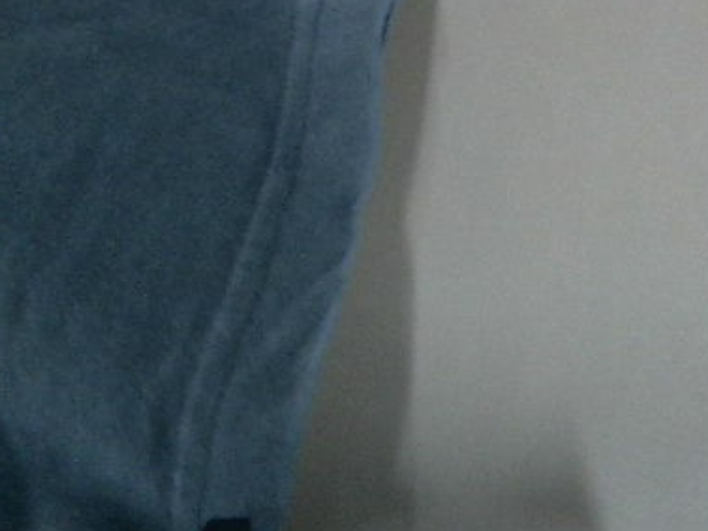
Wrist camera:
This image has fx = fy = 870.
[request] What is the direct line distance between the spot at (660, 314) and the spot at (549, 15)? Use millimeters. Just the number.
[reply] 79
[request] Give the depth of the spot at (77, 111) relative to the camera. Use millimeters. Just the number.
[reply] 200
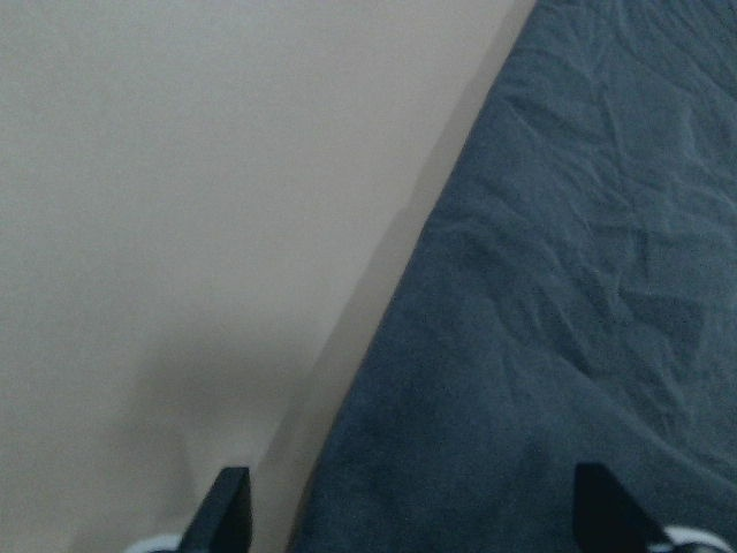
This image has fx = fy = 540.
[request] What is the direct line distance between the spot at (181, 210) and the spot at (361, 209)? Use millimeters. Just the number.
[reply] 66
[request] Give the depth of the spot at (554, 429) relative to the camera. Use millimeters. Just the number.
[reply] 205
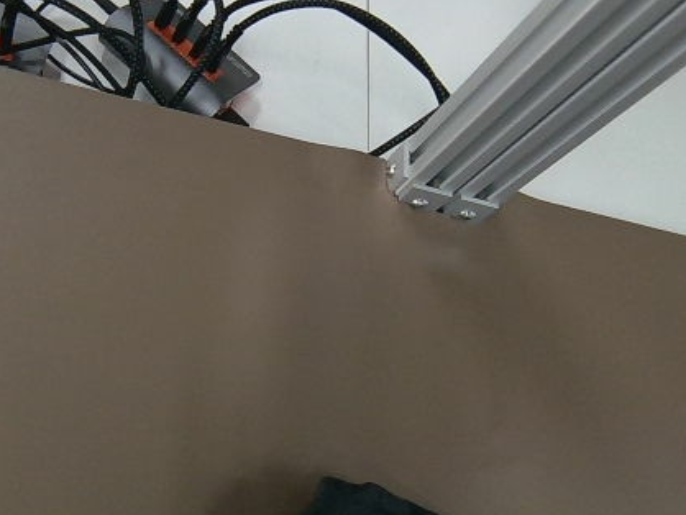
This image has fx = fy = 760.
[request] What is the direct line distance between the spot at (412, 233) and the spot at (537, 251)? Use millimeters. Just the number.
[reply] 91
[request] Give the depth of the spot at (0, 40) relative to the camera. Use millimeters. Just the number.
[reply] 434
